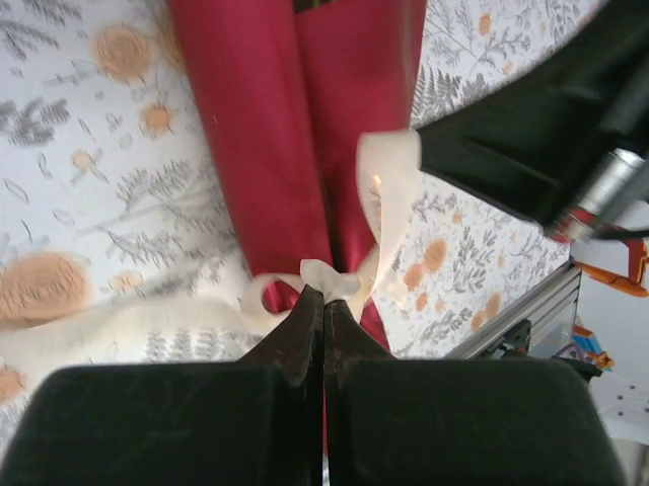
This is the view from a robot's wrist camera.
depth reading for the surface at (495, 62)	17.3 inches
lens-to-surface at (30, 337) distance	8.8 inches
the surface at (495, 62) distance from the surface at (114, 239)	16.9 inches
nearest to cam (the surface at (79, 187)|the surface at (199, 166))	The surface at (79, 187)
the surface at (114, 239) z-depth	9.4 inches
the surface at (203, 123) z distance from camera	9.0 inches
